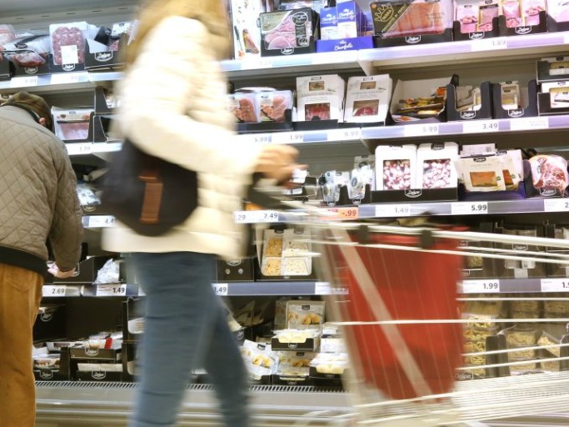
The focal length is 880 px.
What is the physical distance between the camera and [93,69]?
147 inches

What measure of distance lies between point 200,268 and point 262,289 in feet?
4.78

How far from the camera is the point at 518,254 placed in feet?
7.40

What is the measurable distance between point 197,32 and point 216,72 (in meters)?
0.12

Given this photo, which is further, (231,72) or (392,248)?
(231,72)

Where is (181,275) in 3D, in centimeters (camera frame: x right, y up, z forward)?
(-24, -14, 201)

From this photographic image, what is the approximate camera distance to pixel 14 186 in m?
3.08

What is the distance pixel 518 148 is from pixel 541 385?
6.16ft

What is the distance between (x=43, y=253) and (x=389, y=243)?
1.70 meters

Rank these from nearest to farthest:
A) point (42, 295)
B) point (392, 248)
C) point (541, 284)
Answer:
1. point (392, 248)
2. point (541, 284)
3. point (42, 295)

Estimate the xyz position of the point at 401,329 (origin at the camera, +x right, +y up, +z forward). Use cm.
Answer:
(25, -25, 193)

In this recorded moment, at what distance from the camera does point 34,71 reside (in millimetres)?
3854

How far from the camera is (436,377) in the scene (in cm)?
193

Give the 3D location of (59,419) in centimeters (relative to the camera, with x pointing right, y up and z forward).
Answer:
(-88, -80, 348)

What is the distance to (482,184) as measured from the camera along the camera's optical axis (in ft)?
11.1

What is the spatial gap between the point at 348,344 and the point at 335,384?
1536 mm

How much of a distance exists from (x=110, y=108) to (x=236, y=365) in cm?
179

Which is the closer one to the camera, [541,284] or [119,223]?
[119,223]

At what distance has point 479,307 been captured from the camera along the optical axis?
3523 mm

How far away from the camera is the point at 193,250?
201 cm

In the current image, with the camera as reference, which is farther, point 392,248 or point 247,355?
point 247,355

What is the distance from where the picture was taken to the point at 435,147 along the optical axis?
3.57m

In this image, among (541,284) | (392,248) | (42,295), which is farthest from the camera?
(42,295)
